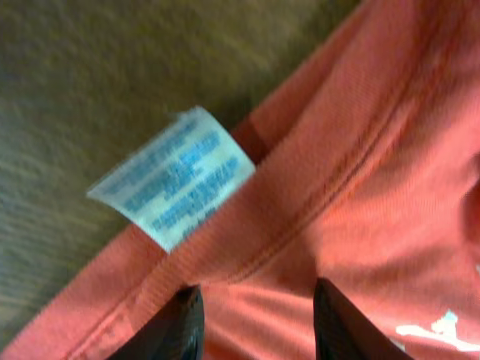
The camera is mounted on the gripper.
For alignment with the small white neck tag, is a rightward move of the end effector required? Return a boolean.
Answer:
False
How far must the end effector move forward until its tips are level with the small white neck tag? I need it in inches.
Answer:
0.3 inches.
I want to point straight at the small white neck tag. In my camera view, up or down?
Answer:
Up.
